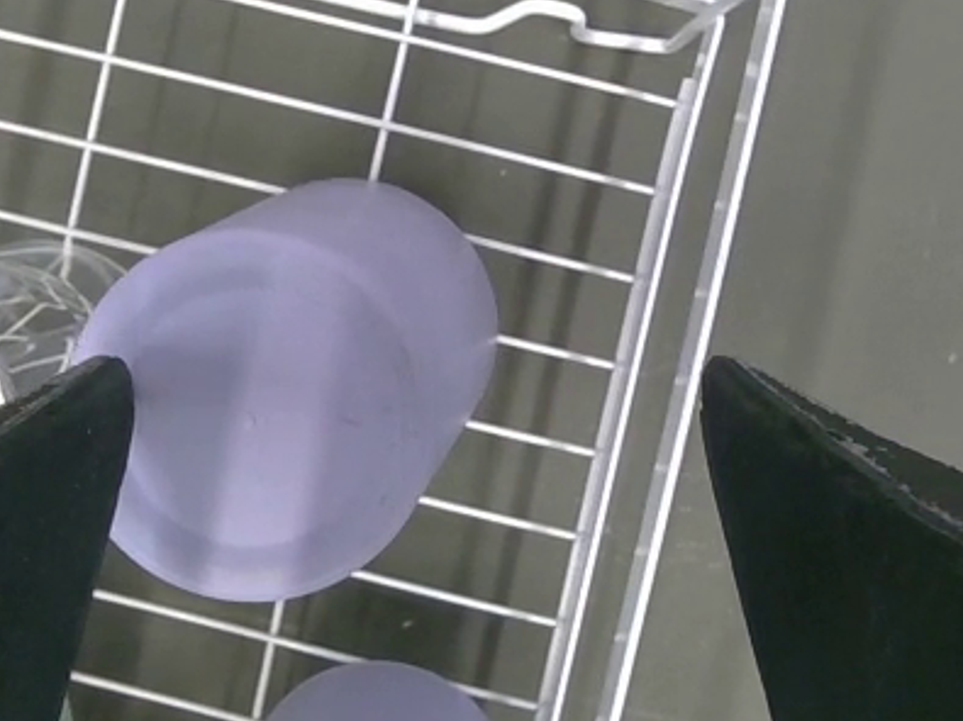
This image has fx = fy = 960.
Input: Would the lilac cup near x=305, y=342 have to move leftward in the picture to reach its centre?
Output: no
Input: For a narrow frame that holds only half the photo, right or left, which half should go in so the lilac cup is excluded?
Output: right
